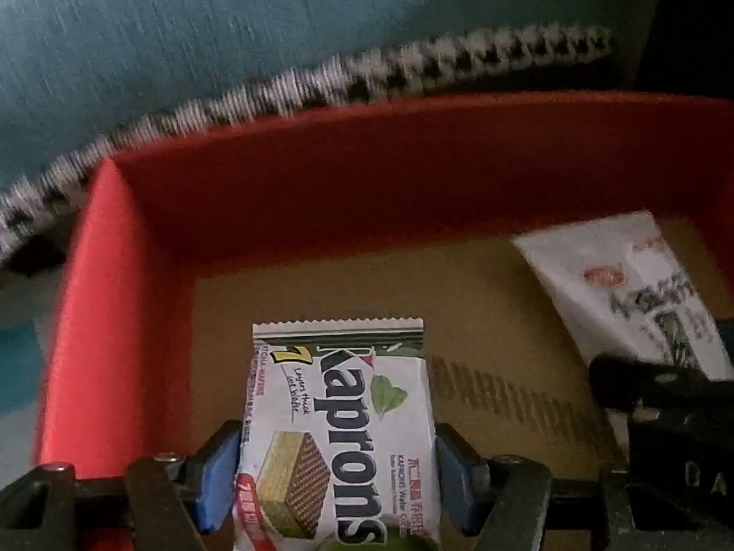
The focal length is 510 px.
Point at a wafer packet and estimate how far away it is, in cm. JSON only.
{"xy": [334, 483], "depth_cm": 11.5}
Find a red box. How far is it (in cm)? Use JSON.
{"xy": [179, 211], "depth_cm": 18.9}
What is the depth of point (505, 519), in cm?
7.4
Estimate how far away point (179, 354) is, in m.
0.197
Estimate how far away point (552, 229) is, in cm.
19.5
